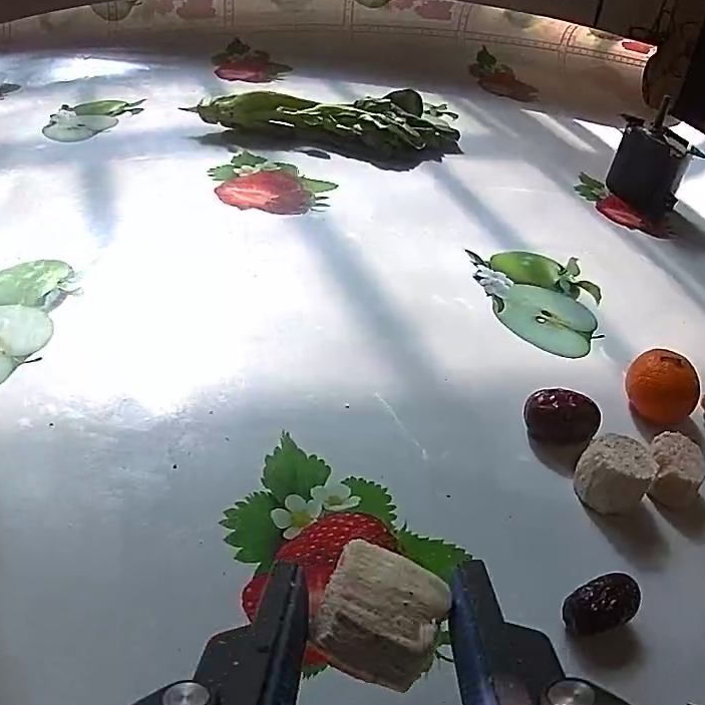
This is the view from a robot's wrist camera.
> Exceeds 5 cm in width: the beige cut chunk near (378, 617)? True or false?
false
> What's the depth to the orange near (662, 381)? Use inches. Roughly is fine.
10 in
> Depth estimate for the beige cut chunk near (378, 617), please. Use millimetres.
104 mm
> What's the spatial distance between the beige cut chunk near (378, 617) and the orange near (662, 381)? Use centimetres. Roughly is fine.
19 cm
